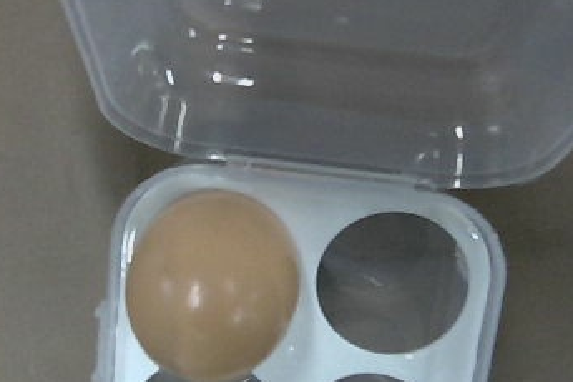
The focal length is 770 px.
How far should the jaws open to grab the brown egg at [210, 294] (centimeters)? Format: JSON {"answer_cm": 4}
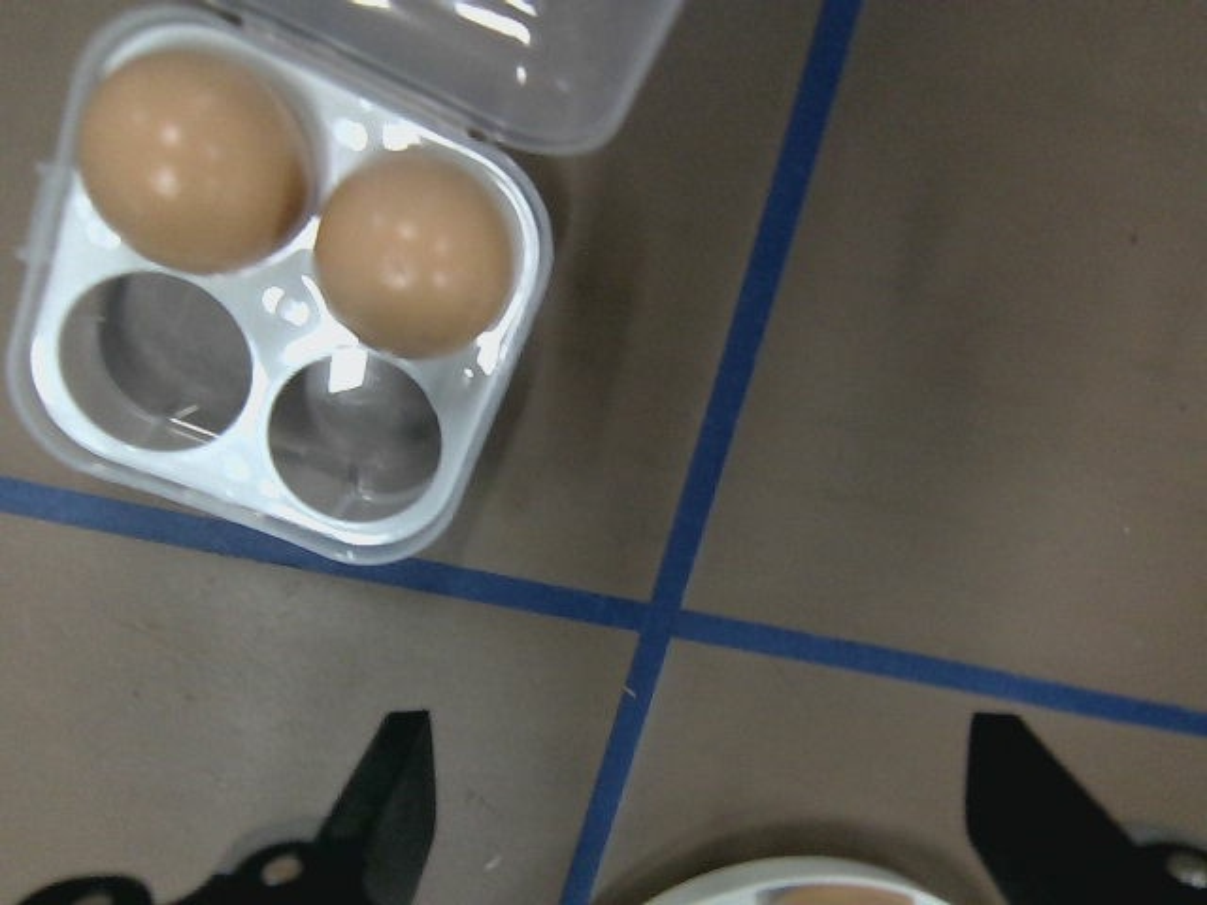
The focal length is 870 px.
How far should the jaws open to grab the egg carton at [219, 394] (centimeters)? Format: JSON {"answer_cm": 12}
